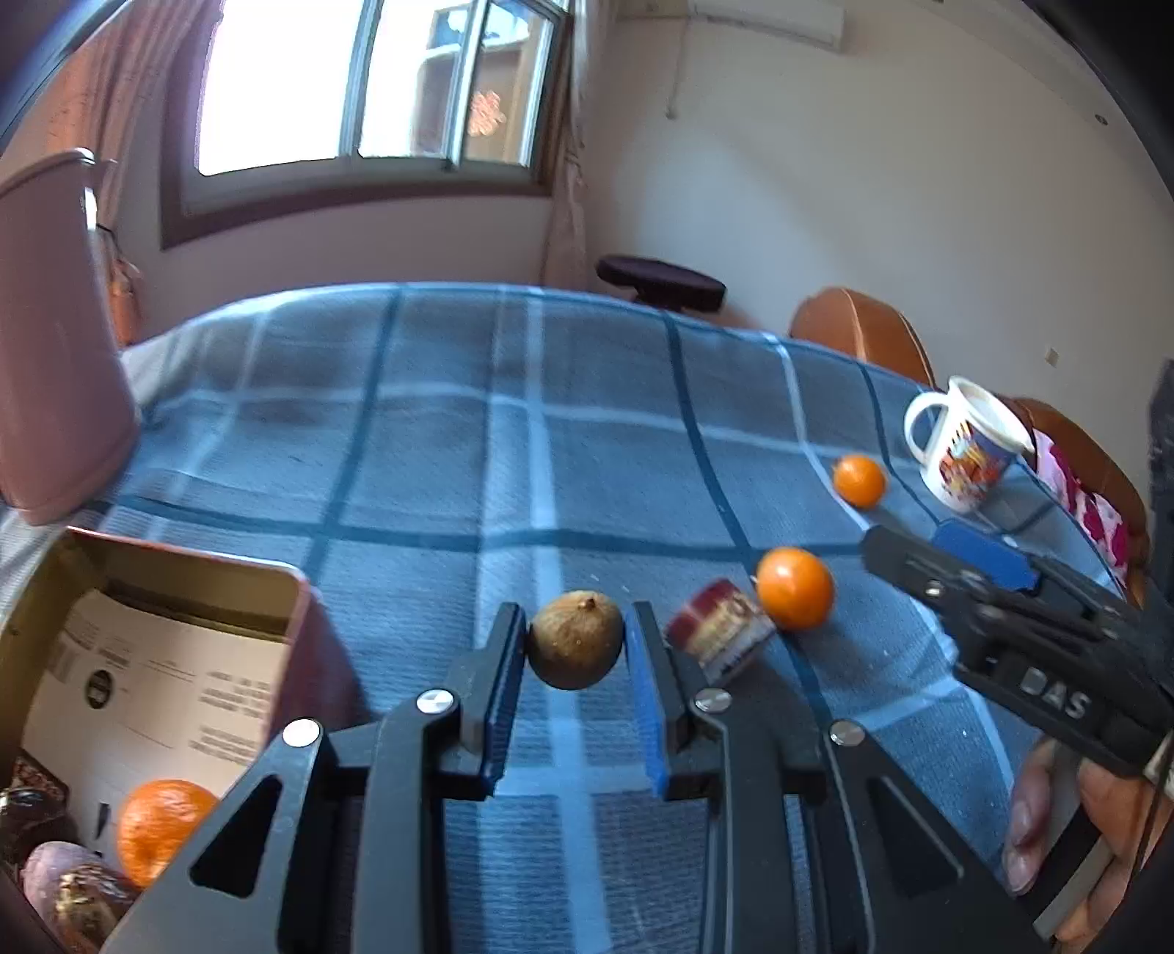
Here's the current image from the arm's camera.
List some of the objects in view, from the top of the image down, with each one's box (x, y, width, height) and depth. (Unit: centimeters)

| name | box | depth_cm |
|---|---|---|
| dark round stool | [597, 255, 129, 58] | 172.0 |
| brown leather chair | [789, 288, 147, 99] | 103.8 |
| orange fruit | [833, 454, 54, 55] | 25.8 |
| orange fruit | [756, 547, 78, 83] | 16.7 |
| wrapped snack | [666, 579, 109, 106] | 14.2 |

